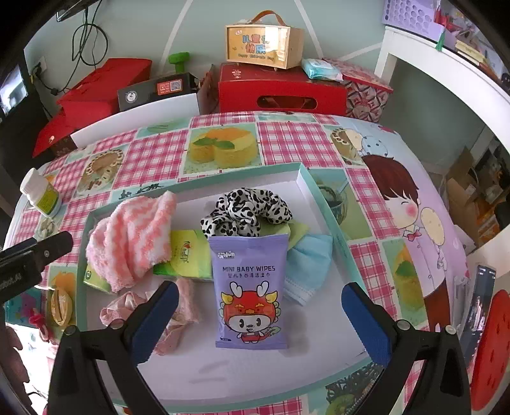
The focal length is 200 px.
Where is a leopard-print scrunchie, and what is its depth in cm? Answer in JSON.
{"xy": [245, 212], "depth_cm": 15.6}
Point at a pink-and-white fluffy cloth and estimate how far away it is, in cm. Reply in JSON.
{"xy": [133, 239], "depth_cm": 14.5}
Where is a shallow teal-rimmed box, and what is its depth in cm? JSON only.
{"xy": [313, 188], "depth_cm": 21.0}
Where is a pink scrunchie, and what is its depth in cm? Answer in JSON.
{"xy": [178, 315], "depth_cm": 14.1}
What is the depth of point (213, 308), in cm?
16.6
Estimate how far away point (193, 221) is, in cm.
21.2
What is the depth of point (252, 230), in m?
0.160
